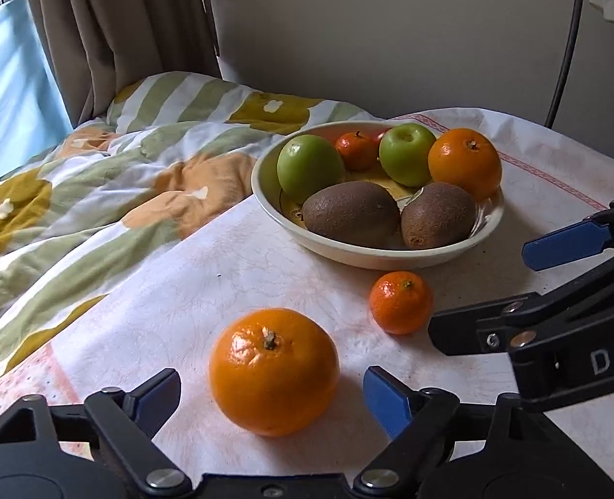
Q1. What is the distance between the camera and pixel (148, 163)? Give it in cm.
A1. around 70 cm

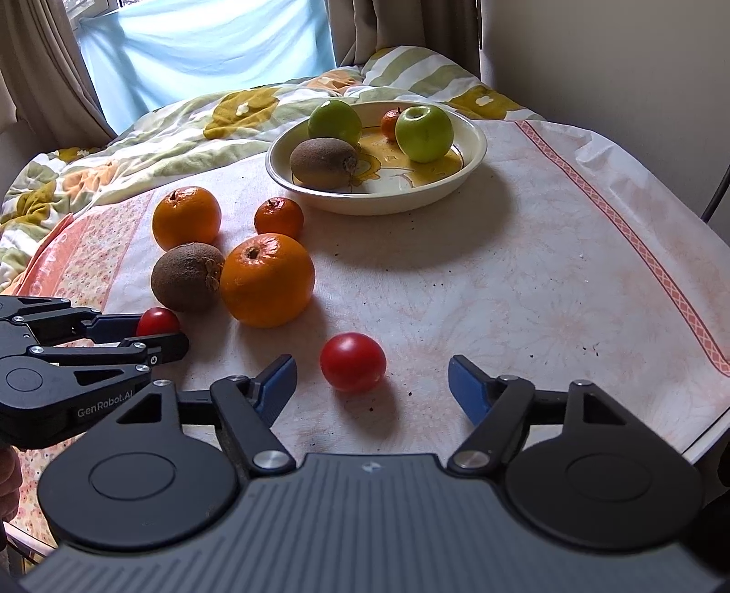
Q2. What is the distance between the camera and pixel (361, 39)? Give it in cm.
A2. around 102 cm

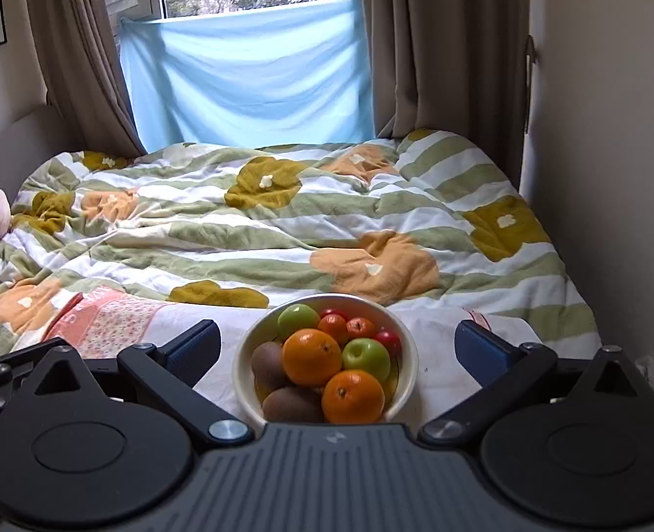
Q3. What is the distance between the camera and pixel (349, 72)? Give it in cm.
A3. around 138 cm

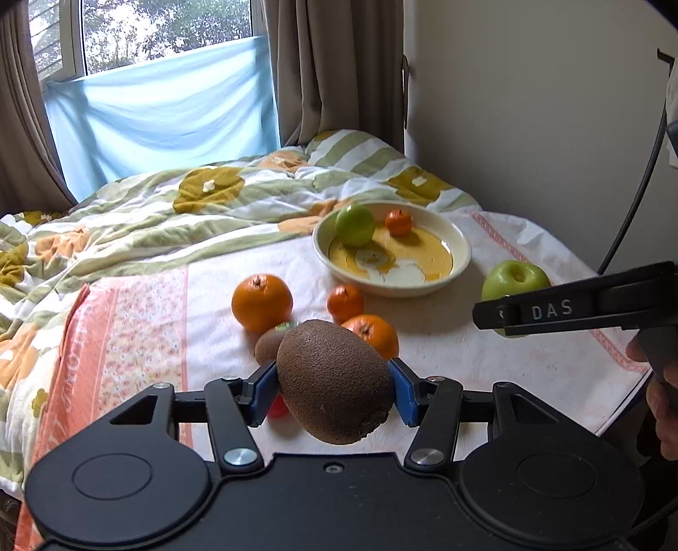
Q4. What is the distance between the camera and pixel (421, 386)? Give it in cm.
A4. around 11 cm

